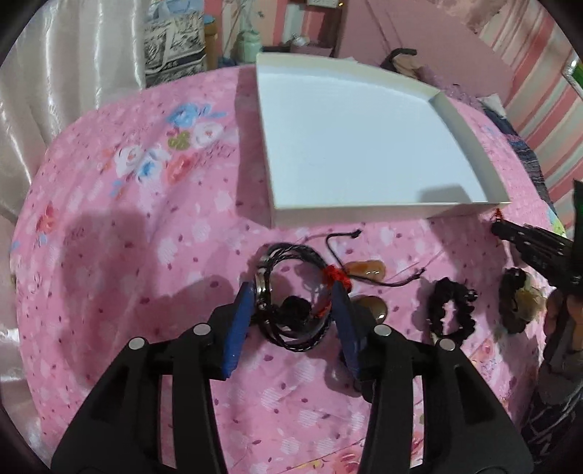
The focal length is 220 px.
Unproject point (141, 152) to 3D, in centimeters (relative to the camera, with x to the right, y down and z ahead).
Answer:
(-14.2, -7.6, 16.9)

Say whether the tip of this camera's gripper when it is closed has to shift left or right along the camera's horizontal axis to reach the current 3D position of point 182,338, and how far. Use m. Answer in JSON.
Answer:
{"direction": "left", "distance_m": 0.038}

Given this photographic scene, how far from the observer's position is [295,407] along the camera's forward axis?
0.392 ft

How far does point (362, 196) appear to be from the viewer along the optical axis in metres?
0.194

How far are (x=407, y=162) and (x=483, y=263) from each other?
152mm

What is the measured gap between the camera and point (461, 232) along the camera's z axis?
201 millimetres

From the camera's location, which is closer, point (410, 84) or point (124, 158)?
point (124, 158)

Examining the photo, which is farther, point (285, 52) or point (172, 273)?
point (285, 52)

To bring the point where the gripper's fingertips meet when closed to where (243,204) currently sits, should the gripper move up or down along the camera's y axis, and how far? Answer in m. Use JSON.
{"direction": "up", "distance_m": 0.057}

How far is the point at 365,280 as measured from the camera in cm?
16.5

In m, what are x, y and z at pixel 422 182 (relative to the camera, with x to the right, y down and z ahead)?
(0.147, -0.056, 0.217)

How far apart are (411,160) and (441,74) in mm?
1443

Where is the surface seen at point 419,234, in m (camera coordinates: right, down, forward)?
(0.122, 0.002, 0.190)

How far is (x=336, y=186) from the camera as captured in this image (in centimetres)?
19.4

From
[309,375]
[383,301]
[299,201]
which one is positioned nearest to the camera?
[309,375]

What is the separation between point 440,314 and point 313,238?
125 millimetres

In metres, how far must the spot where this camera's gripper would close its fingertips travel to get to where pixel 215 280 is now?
0.054

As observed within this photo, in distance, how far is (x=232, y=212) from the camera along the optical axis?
0.545 ft

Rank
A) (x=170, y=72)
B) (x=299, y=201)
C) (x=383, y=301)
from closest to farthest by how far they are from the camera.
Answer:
(x=383, y=301) → (x=299, y=201) → (x=170, y=72)

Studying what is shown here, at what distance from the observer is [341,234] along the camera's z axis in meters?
0.177

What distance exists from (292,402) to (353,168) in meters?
0.205

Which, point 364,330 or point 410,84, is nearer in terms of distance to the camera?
point 364,330

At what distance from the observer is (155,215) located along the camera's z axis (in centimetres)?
15.0

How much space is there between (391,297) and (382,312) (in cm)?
2.2

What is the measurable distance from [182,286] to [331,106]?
249mm

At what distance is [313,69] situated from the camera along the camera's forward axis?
0.837 feet

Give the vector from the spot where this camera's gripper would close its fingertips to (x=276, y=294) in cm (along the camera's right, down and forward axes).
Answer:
(-1.0, 0.7, 2.0)
